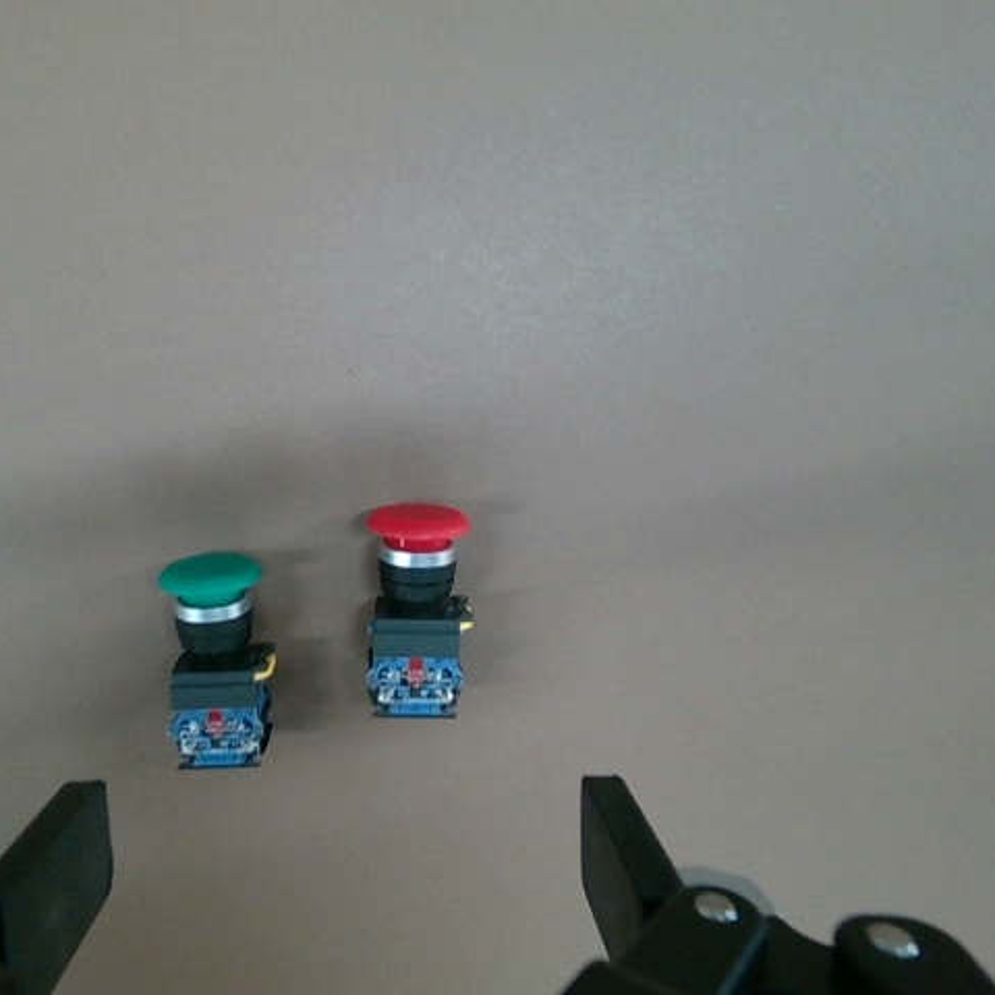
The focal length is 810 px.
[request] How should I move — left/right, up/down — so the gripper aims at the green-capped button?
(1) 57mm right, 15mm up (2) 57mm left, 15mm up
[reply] 2
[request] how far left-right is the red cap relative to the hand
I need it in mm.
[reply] 16mm right.
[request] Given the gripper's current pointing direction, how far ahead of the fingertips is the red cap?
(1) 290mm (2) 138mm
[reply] 2
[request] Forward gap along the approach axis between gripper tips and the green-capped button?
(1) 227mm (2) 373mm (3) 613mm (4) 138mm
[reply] 4
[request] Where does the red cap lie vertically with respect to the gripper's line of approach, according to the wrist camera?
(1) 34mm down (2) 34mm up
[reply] 2
